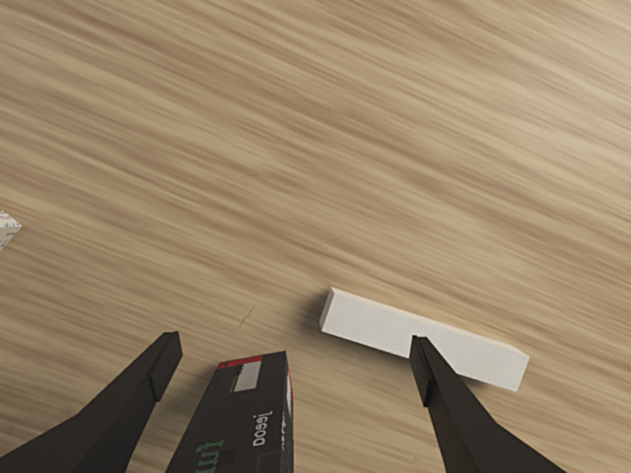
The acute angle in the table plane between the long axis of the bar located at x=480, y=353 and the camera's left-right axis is 19°.
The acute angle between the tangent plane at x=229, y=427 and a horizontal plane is 90°.
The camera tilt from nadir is 5°.
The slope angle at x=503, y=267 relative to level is 0°.
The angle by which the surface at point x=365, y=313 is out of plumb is 90°.
